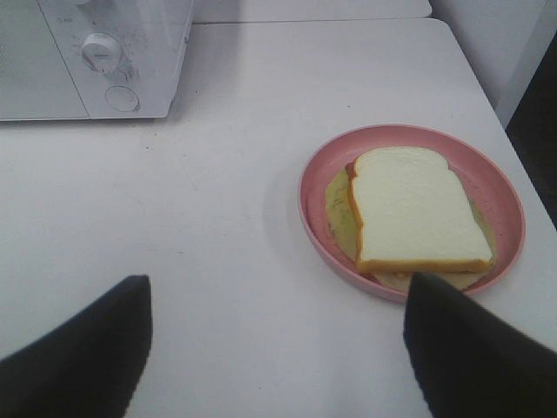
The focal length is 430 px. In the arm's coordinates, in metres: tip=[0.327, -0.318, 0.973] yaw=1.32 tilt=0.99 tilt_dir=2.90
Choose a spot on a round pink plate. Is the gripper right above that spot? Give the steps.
Round pink plate: pixel (318, 183)
Going straight down, the gripper lands: below the picture
Gap right in the picture ≈ 0.046 m
Gap up in the picture ≈ 0.224 m
Picture right, in the arm's axes = (cos(yaw), sin(yaw)) = (cos(1.32), sin(1.32)) = (0.248, 0.969)
Picture up, in the arm's axes = (-sin(yaw), cos(yaw)) = (-0.969, 0.248)
Move = gap right · picture right + gap up · picture up = 0.046 · (0.248, 0.969) + 0.224 · (-0.969, 0.248) = (-0.206, 0.100) m
New position = tip + move = (0.327, -0.318) + (-0.206, 0.100) = (0.121, -0.218) m
Length of the move = √((-0.206)² + 0.100²) = 0.229 m
Lined up (within 0.02 m)? 0.229 ≥ 0.02, so no
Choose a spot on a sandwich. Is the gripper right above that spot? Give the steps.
Sandwich: pixel (417, 212)
Going straight down, the gripper lands: below the picture
Gap right in the picture ≈ 0.125 m
Gap up in the picture ≈ 0.162 m
Picture right, in the arm's axes = (cos(yaw), sin(yaw)) = (cos(1.32), sin(1.32)) = (0.248, 0.969)
Picture up, in the arm's axes = (-sin(yaw), cos(yaw)) = (-0.969, 0.248)
Move = gap right · picture right + gap up · picture up = 0.125 · (0.248, 0.969) + 0.162 · (-0.969, 0.248) = (-0.126, 0.161) m
New position = tip + move = (0.327, -0.318) + (-0.126, 0.161) = (0.201, -0.157) m
Length of the move = √((-0.126)² + 0.161²) = 0.204 m
Lined up (within 0.02 m)? 0.204 ≥ 0.02, so no
